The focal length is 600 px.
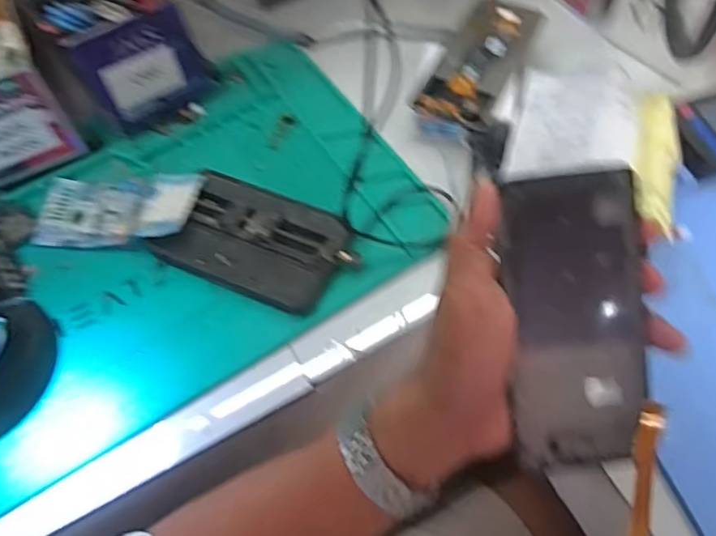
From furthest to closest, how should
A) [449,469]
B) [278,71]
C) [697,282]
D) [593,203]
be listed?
[278,71]
[697,282]
[449,469]
[593,203]

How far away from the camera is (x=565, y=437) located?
0.319 metres

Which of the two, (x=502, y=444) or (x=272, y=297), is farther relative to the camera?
(x=272, y=297)

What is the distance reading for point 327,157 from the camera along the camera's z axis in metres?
0.541

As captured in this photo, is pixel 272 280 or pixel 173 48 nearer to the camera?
pixel 272 280

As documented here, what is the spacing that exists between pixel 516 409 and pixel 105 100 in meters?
0.424

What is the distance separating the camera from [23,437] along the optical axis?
431 mm

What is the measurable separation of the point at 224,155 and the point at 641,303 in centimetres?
38.2

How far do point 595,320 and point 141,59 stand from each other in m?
0.421

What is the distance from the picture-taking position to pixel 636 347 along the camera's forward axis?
30.8cm

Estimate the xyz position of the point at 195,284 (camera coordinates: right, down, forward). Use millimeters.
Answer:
(-127, 13, 486)

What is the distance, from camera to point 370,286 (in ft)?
1.576

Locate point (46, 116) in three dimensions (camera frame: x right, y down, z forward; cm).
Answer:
(-25.0, -12.2, 50.8)

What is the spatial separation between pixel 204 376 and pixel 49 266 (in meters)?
0.171

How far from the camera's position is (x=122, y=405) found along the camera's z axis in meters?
0.428

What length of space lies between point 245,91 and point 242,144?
2.32 inches

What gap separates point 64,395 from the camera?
0.439 meters

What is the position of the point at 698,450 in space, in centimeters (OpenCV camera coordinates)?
(23.8, 12.8, 40.6)

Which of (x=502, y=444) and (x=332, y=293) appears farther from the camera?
(x=332, y=293)

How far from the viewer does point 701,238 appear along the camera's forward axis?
0.461 metres

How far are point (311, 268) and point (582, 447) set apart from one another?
236mm

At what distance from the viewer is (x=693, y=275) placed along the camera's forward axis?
17.65 inches

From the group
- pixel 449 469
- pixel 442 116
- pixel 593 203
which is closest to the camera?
pixel 593 203
